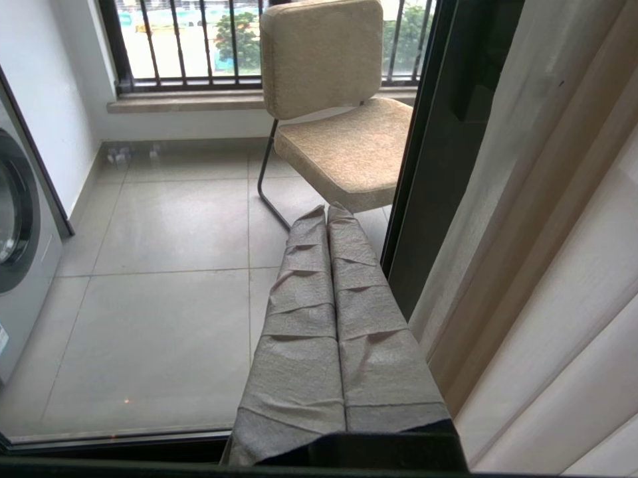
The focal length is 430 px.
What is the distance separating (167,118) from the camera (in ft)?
6.63

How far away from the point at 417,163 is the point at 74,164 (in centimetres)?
166.9

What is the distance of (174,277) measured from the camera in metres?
1.54

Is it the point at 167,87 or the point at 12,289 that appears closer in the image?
the point at 12,289

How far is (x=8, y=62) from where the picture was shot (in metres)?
1.26

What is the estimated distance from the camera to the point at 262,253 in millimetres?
1653

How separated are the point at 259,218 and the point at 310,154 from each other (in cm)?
44.4

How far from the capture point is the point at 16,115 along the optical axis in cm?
126.8

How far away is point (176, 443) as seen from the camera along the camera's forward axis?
1.07 meters

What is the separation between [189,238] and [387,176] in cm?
81.9

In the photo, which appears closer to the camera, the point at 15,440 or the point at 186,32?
the point at 15,440

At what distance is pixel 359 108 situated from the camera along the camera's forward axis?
1.79m

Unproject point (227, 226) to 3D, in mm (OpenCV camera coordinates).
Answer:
(-375, -51, 1754)

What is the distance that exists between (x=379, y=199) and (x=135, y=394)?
93.5 cm

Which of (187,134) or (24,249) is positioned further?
(187,134)

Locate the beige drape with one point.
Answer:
(587, 278)

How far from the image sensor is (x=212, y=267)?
1.59m

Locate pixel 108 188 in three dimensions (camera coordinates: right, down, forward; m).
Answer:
(-0.949, -0.227, 1.884)
